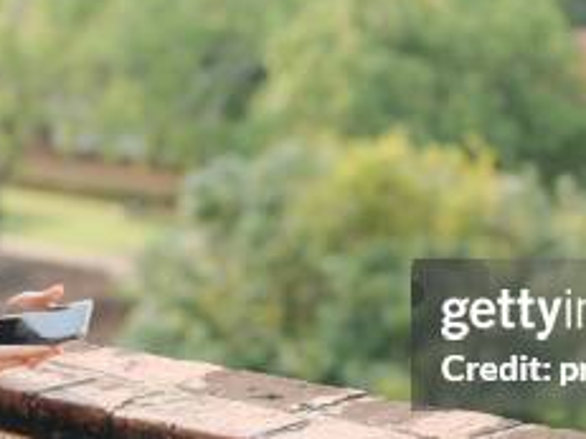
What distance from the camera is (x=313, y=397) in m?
2.52

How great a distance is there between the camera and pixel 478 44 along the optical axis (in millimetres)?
22487

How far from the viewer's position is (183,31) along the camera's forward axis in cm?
2455

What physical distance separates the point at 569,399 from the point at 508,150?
394 inches

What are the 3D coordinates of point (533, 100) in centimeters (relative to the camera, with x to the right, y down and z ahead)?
(310, -153, 2292)

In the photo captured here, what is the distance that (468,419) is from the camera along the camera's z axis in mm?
2382

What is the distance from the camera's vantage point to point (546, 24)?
23.1 meters

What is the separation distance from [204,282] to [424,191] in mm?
2066

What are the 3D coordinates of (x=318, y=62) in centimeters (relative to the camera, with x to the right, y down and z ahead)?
(31, -191, 2157)

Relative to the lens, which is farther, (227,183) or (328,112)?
(328,112)

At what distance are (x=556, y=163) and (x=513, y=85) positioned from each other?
4.02 ft

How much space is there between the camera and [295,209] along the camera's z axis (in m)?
14.9

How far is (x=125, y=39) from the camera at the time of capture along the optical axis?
24424mm

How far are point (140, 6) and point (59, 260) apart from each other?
389 centimetres

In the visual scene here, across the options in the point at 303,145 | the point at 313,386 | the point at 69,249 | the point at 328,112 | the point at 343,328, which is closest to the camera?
the point at 313,386

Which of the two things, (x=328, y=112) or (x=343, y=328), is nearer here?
(x=343, y=328)

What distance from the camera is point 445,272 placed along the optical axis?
14.2 metres

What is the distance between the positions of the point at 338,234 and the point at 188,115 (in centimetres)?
1039

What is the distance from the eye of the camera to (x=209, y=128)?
24.5 metres

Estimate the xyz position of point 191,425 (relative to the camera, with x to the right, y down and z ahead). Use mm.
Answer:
(-135, 273, 2381)

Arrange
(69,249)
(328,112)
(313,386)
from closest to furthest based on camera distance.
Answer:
(313,386), (328,112), (69,249)

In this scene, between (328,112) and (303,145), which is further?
(328,112)

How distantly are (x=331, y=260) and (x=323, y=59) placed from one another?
294 inches
